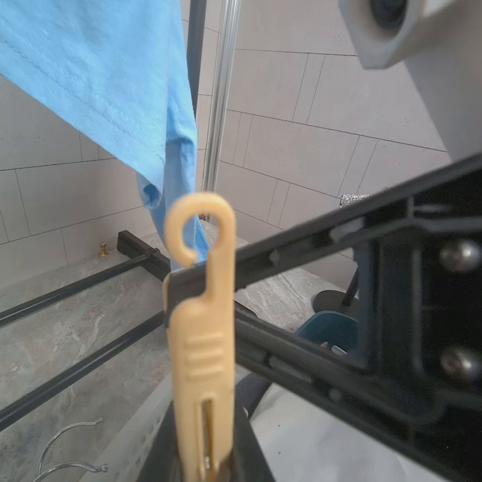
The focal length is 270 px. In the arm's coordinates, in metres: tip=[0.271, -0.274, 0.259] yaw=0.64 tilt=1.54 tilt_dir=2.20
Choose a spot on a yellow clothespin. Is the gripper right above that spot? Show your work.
Yellow clothespin: at (206, 427)
Spot straight below the gripper: (205, 405)
Offset right in the image ≈ -0.001 m
Offset up in the image ≈ -0.020 m
Image right, in the arm's axes = (cos(yaw), sin(yaw)) = (cos(0.64), sin(0.64)) = (0.802, 0.597)
Image up, in the arm's axes = (-sin(yaw), cos(yaw)) = (-0.597, 0.802)
Move = offset right · image right + offset up · image up = -0.001 · (0.802, 0.597) + (-0.020) · (-0.597, 0.802) = (0.011, -0.017) m
Target = tip + move = (0.271, -0.274) + (0.011, -0.017) = (0.282, -0.291) m
Distance to move = √(0.011² + (-0.017)²) = 0.02025 m
Lined up (within 0.02 m)? 0.02025 ≥ 0.02, so no
